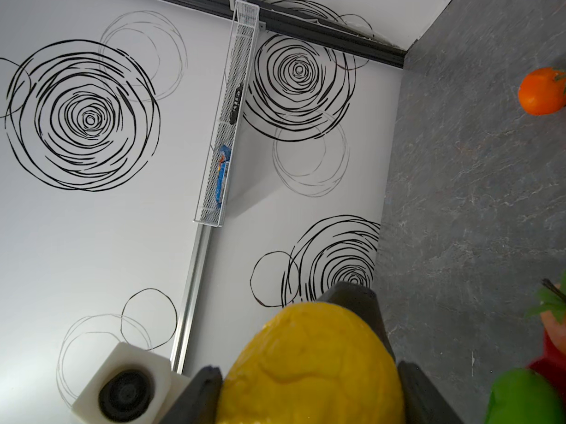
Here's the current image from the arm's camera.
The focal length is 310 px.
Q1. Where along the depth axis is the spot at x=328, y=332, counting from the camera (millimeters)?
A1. approx. 87 mm

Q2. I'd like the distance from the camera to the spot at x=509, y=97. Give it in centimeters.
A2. approx. 35.4 cm

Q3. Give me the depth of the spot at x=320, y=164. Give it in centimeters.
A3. approx. 75.6 cm

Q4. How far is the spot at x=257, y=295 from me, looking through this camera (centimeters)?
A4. approx. 72.7 cm

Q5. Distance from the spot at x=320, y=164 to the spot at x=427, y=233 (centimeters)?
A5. approx. 33.5 cm

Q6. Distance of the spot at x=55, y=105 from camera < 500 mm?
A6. no

